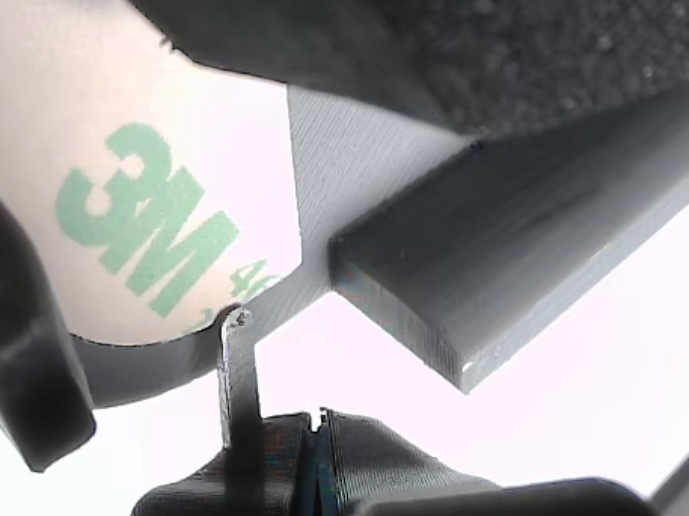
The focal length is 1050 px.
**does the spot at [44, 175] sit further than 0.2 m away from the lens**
no

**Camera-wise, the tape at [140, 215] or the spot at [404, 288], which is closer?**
Going with the tape at [140, 215].

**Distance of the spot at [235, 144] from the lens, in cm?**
Approximately 9.7 cm.

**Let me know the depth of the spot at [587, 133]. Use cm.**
Maybe 12.9 cm.

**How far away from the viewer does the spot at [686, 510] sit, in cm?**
Its depth is about 67.5 cm.

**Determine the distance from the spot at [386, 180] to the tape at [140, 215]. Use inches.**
About 1.4 in, straight-line.

